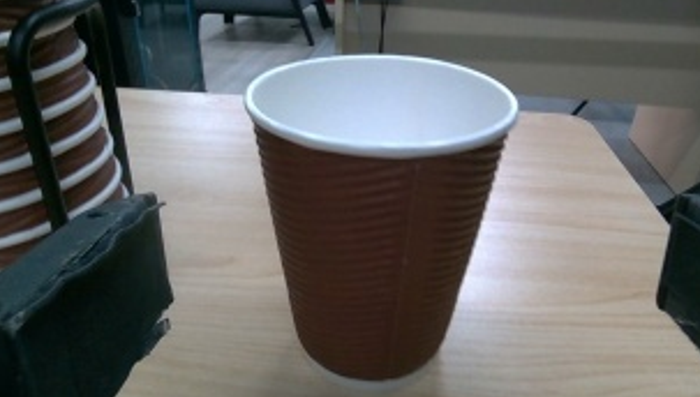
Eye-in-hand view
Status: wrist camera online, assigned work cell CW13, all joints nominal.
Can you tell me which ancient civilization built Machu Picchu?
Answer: Machu Picchu was built by the Inca in the 15th century.
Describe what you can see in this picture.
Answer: A brown ribbed paper cup with a white rim stands on a light wooden table, with a stack of similar cups in a black wire holder to the left.
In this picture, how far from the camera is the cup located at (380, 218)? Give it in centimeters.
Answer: 14.2 cm
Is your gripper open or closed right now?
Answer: My gripper is open.
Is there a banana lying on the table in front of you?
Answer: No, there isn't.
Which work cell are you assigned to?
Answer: I am assigned to work cell CW13.
